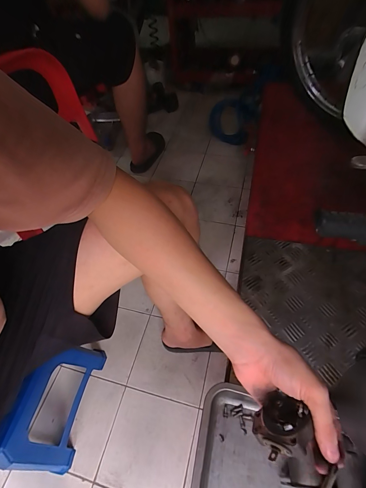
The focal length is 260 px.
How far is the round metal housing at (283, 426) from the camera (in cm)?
26.0
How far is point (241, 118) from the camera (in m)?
1.240
